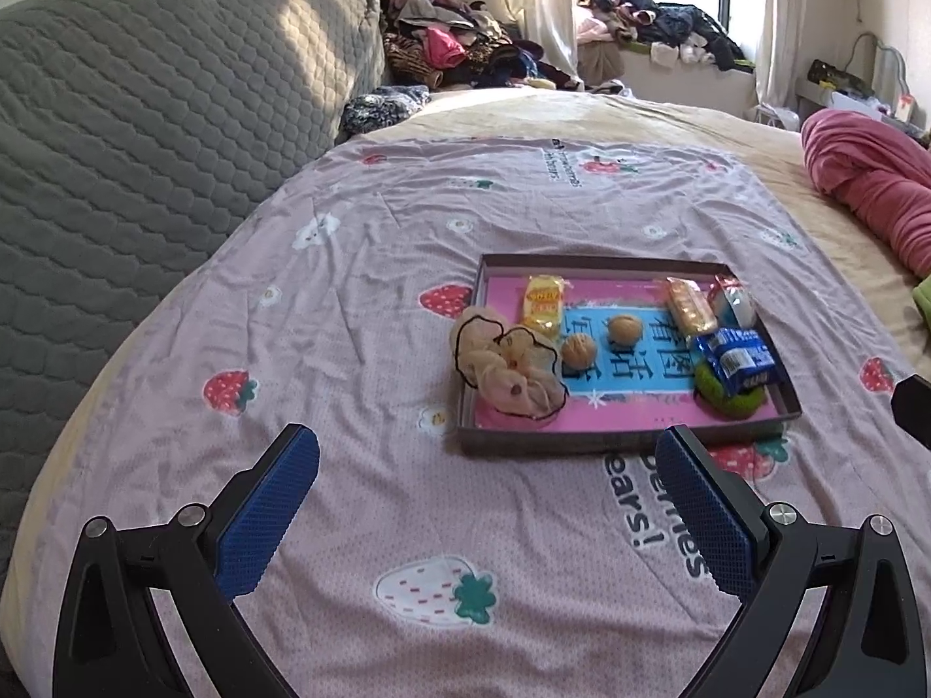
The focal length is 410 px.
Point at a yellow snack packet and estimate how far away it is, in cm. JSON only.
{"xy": [542, 300], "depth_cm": 39.7}
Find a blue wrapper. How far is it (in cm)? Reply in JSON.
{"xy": [742, 363], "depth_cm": 30.0}
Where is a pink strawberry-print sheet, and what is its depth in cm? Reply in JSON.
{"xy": [589, 601], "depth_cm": 20.4}
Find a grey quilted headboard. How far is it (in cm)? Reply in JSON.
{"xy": [226, 114], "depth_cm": 60.1}
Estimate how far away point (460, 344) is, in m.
0.31
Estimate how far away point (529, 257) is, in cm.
45.4
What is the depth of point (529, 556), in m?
0.23
